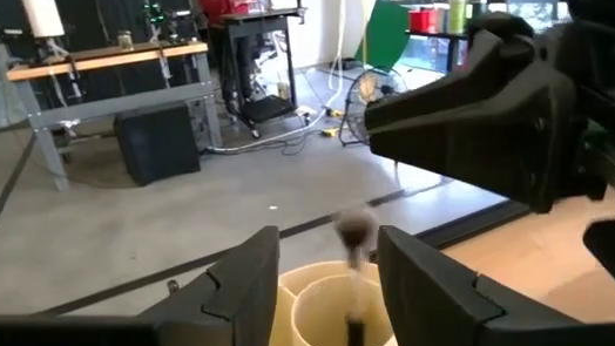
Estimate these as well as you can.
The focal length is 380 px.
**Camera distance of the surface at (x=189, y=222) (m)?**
Looks like 2.074 m.

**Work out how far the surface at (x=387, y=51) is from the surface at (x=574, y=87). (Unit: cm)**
Roughly 345.4 cm in a straight line.

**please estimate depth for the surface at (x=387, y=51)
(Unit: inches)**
Somewhere near 134.1 in.

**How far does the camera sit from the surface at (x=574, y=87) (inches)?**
Depth: 6.6 in.

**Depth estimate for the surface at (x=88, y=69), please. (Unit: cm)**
Maybe 239.6 cm.

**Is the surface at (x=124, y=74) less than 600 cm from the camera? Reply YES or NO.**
YES

